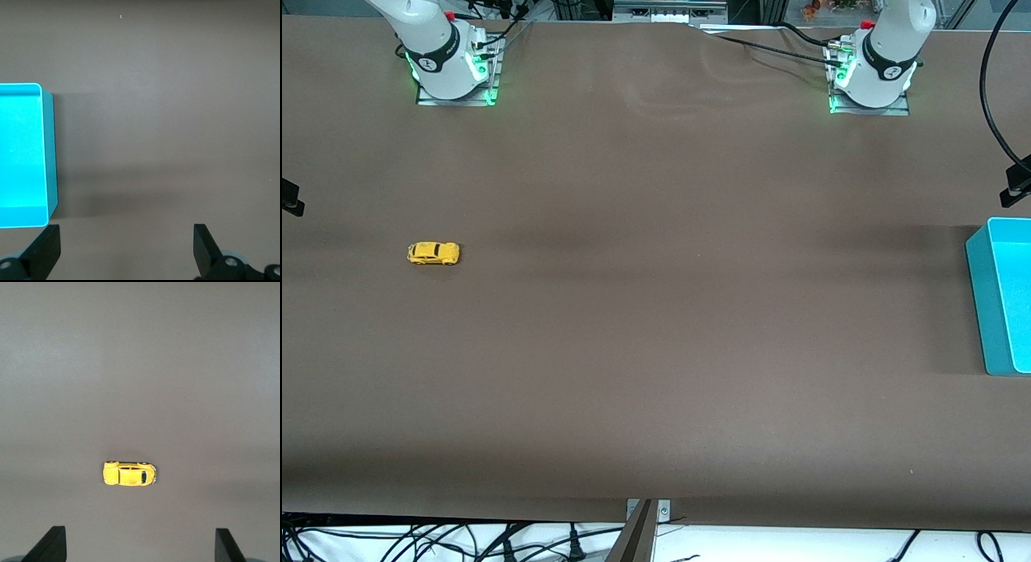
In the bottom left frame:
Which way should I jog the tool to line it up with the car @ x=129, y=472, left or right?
Left.

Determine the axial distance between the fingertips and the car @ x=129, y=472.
34.0 cm.

